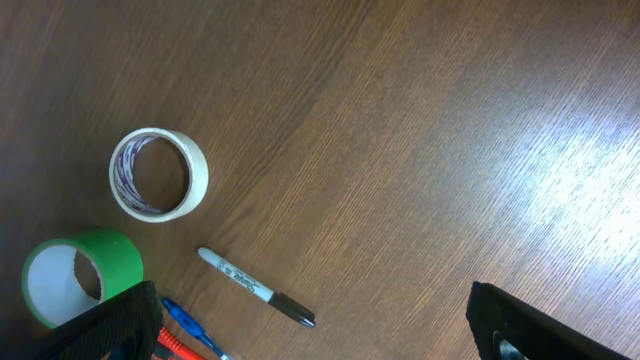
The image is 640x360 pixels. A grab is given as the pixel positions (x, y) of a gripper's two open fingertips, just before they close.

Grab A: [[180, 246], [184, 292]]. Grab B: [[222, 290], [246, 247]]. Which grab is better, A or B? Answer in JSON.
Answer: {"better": "B", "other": "misses"}

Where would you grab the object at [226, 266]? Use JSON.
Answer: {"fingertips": [[250, 297], [266, 272]]}

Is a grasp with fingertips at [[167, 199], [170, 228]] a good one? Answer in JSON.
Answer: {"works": true}

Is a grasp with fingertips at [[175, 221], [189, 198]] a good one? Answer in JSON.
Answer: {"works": false, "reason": "finger_hits_object"}

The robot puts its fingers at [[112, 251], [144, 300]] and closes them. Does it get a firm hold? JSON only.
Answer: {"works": false, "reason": "finger_hits_object"}

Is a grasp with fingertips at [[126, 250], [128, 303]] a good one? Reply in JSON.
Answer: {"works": false, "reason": "off_balance"}

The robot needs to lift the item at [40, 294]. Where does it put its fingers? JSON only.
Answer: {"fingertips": [[63, 227], [78, 254]]}

